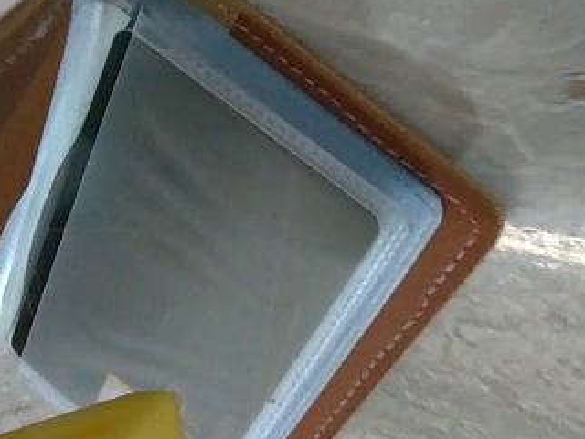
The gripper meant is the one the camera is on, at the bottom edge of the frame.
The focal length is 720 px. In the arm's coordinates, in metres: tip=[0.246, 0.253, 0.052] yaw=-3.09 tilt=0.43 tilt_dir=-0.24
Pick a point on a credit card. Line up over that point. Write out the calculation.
Credit card: pixel (207, 242)
Where the gripper would land: (473, 287)
Gap right in the image ~ -0.045 m
Gap up in the image ~ 0.008 m
Image right, in the arm's axes = (cos(yaw), sin(yaw)) = (cos(-3.09), sin(-3.09)) = (-0.999, -0.052)
Image up, in the arm's axes = (-sin(yaw), cos(yaw)) = (0.052, -0.999)
Move = gap right * image right + gap up * image up = -0.045 * (-0.999, -0.052) + 0.008 * (0.052, -0.999) = (0.045, -0.006) m
Target = tip + move = (0.246, 0.253) + (0.045, -0.006) = (0.291, 0.247) m
Distance to move = sqrt(0.045**2 + (-0.006)**2) = 0.045 m
Lined up already (within 0.02 m)? 0.045 >= 0.02, so no
